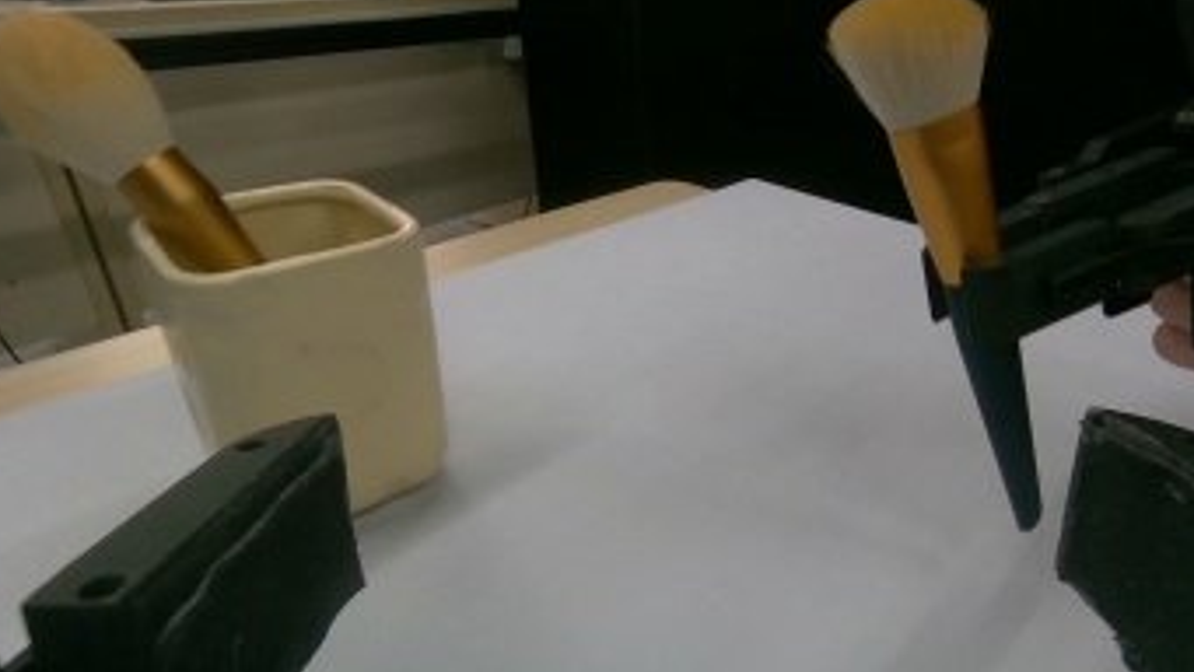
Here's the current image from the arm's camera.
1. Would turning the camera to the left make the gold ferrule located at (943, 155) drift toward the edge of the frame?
yes
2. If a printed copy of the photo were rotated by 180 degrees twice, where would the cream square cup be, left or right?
left
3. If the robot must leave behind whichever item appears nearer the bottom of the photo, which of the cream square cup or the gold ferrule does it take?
the gold ferrule
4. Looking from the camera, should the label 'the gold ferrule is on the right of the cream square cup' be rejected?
no
